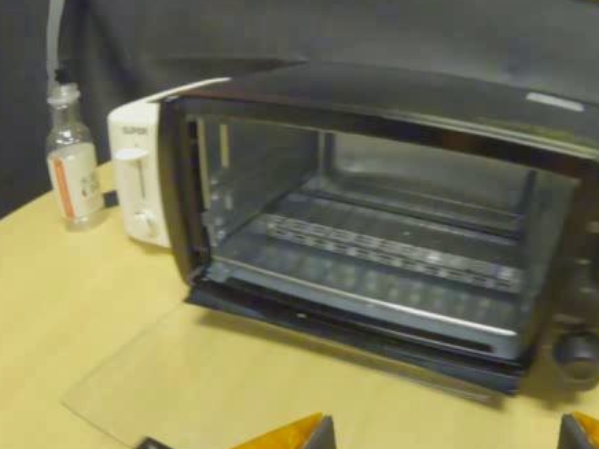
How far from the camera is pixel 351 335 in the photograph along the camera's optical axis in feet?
1.04

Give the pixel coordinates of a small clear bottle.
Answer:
(73,164)

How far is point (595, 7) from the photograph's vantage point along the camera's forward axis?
426 mm

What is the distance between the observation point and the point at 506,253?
0.38m

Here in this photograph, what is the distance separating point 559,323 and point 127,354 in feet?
1.09

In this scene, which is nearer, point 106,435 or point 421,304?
point 106,435

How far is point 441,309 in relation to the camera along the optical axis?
0.31m

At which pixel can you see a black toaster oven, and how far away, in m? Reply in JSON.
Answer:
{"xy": [443, 220], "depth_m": 0.438}

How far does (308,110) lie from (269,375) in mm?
216

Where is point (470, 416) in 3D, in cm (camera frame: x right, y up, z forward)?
(11.0, -15.5, 26.4)

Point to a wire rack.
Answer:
(388,253)

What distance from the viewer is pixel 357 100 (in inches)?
10.19

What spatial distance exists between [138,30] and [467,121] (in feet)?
2.42

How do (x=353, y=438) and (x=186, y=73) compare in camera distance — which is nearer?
(x=353, y=438)

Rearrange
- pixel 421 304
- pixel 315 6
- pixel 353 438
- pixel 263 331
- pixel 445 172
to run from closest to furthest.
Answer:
pixel 353 438 < pixel 421 304 < pixel 263 331 < pixel 445 172 < pixel 315 6

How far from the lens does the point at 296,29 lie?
2.034 ft

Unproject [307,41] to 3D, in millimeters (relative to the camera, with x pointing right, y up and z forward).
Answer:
(-10, 314, 622)

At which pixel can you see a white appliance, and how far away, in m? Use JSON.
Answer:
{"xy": [138, 170], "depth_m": 0.439}

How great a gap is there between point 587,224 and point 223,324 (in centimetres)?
29.9

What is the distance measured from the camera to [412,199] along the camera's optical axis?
483 millimetres

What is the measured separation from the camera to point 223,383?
31.1 centimetres
